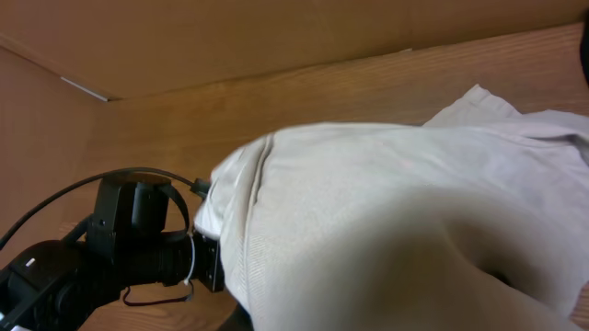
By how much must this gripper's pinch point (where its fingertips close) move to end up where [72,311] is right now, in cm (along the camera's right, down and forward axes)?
(-19.2, 9.4, 16.5)

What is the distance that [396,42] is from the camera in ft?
1.894

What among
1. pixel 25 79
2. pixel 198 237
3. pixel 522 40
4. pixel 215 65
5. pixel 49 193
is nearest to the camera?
pixel 198 237

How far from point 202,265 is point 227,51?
46.3 cm

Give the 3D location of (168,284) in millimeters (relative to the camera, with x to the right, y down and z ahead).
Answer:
(-145, 142, 350)

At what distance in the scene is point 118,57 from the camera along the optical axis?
70.1 centimetres

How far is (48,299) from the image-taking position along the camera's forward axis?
0.246 m

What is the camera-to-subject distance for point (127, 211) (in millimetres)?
302

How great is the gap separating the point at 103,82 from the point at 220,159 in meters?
0.433

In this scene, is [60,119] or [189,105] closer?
[189,105]

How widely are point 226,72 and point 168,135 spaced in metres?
0.229

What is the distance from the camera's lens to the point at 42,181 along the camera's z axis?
0.814m

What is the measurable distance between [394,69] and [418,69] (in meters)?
0.044

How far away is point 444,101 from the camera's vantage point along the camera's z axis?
523mm

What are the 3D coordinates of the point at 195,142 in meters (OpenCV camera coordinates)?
(-0.236, -0.052, 0.732)

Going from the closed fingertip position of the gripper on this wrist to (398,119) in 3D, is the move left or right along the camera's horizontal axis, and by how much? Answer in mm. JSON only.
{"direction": "right", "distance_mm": 195}

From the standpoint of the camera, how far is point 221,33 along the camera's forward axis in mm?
594

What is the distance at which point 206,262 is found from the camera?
36.9 cm

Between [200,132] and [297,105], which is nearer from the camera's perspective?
[297,105]

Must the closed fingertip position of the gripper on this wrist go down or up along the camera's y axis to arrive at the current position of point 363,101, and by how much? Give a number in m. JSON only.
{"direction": "up", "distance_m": 0.158}

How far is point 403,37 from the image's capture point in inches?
22.16

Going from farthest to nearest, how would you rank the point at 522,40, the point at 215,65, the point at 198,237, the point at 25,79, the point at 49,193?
the point at 49,193
the point at 25,79
the point at 215,65
the point at 522,40
the point at 198,237

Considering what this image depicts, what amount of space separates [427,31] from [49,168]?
100.3 cm

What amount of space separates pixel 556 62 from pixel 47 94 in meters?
1.152

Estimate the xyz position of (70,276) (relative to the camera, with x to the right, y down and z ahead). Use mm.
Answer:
(-194, 98, 259)

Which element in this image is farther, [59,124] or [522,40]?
[59,124]

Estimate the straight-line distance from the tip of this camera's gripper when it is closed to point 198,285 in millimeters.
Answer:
581
